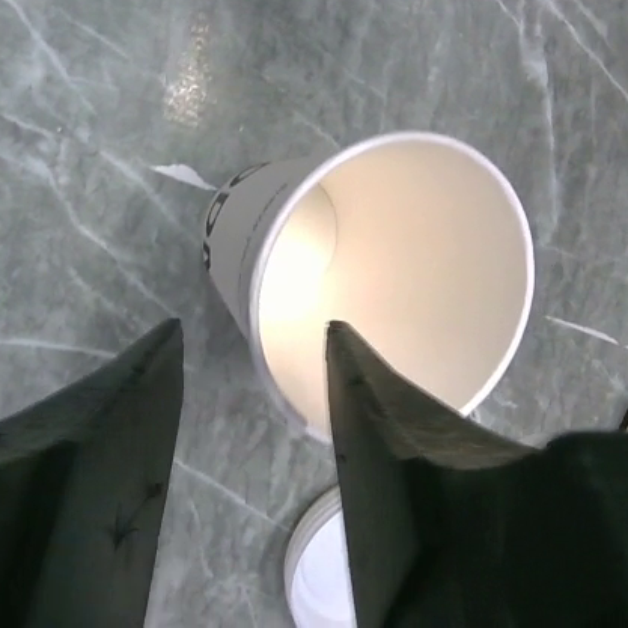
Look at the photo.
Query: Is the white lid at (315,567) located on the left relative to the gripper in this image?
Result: no
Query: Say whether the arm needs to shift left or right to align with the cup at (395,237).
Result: Right!
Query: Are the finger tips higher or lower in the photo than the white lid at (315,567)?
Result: Higher.
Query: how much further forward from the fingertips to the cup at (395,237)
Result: Approximately 66 millimetres.
